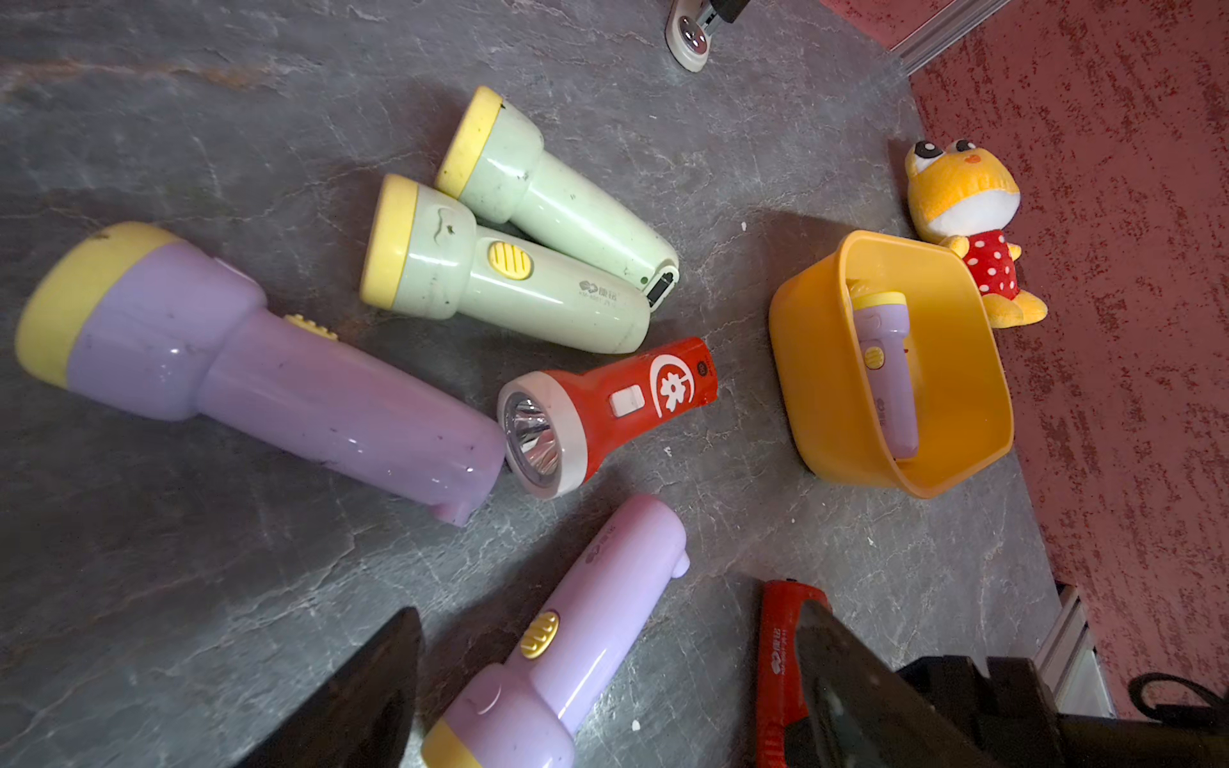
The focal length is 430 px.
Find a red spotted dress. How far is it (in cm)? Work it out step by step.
Position in the image: (988, 260)
Edges: (979, 234), (999, 294)
Size in pixels = √((999 − 979)² + (294 − 234)²) = 63 px
Physical size ≈ 6.4 cm
Distance from the camera = focal length × physical size / size in pixels = 430 × 6.4 / 63 = 43.7 cm
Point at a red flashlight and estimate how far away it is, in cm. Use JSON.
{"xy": [570, 417], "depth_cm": 15.8}
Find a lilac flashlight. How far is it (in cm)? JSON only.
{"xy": [147, 326], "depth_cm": 10.6}
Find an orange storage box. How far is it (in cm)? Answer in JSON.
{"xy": [966, 427], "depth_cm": 38.6}
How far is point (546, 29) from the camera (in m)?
0.257
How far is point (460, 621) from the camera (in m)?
0.169
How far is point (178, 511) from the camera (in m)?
0.133
